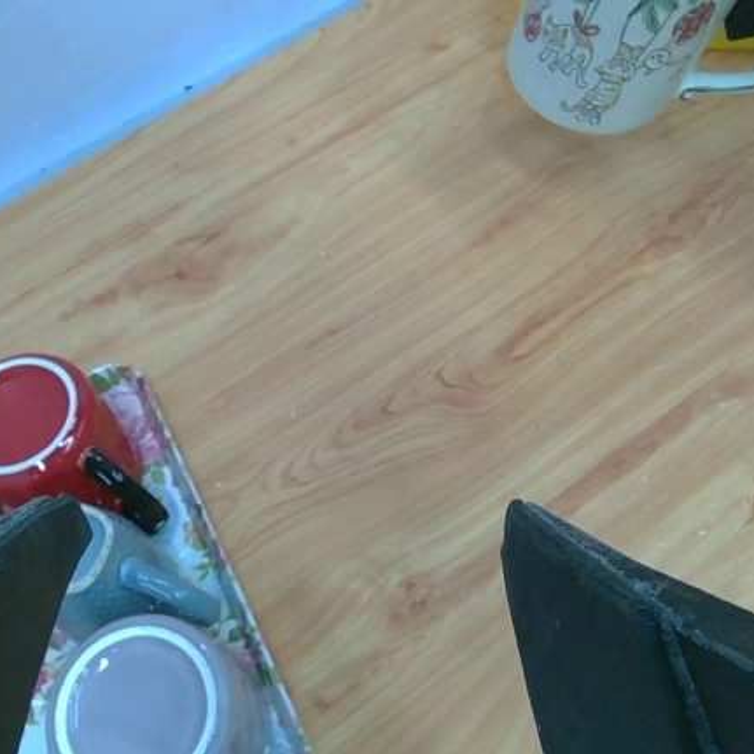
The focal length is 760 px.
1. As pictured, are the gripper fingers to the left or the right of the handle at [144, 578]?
Right
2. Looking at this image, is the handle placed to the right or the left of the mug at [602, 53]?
Left
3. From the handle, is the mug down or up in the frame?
Up
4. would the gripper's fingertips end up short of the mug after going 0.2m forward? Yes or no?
Yes
